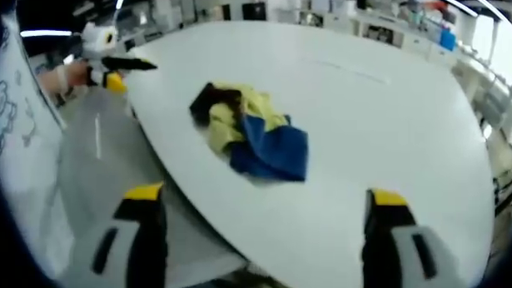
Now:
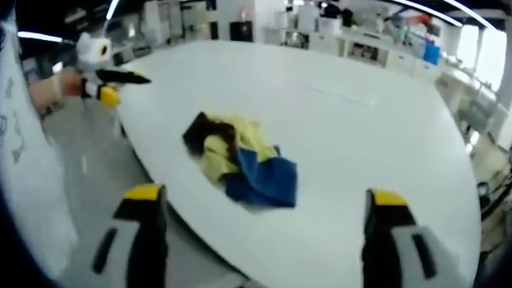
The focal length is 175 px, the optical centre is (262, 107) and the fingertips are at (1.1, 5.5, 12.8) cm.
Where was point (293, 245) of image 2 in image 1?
[300, 226]
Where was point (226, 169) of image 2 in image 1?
[230, 137]
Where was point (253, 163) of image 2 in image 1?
[260, 131]
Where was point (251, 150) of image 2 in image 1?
[258, 117]
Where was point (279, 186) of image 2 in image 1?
[288, 156]
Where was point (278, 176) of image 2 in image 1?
[287, 145]
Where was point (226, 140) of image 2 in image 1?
[232, 107]
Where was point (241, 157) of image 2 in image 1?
[247, 125]
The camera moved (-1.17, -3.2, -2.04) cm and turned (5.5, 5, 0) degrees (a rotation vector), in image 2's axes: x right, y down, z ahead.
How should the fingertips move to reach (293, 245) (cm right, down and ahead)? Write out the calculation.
Match in image 1: (300, 226)
Lens distortion: too large to triangulate
Estimated depth ≈ 19.2 cm
Right of the camera ≈ 4.5 cm
Down from the camera ≈ 20.0 cm
Offset = (right, down, depth) - fingertips = (4.5, 20.0, 19.2) - (1.1, 5.5, 12.8) = (3.4, 14.5, 6.4) cm
Between the fingers? no
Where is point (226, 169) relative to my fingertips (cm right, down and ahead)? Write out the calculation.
Match in image 1: (230, 137)
Lens distortion: too large to triangulate
Estimated depth ≈ 29.1 cm
Right of the camera ≈ -6.4 cm
Down from the camera ≈ 10.9 cm
Offset = (right, down, depth) - fingertips = (-6.4, 10.9, 29.1) - (1.1, 5.5, 12.8) = (-7.5, 5.4, 16.3) cm
Between the fingers? no
